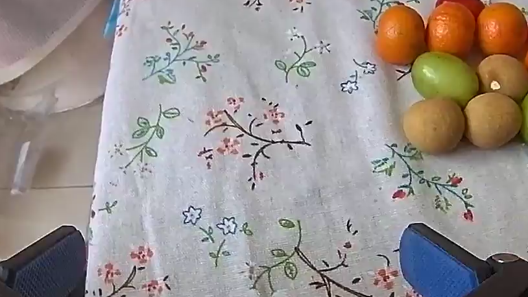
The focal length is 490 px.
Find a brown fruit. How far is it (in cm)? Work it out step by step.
Position in the image: (432, 125)
Edge pixels: (433, 98), (433, 154)
Span in pixels = 154 − 98 = 56 px
Real span ≈ 2.6 cm
Distance from the camera = focal length × real span / span in pixels = 490 × 2.6 / 56 = 22.8 cm
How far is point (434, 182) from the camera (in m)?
0.22
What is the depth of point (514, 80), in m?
0.22
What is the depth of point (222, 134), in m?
0.25
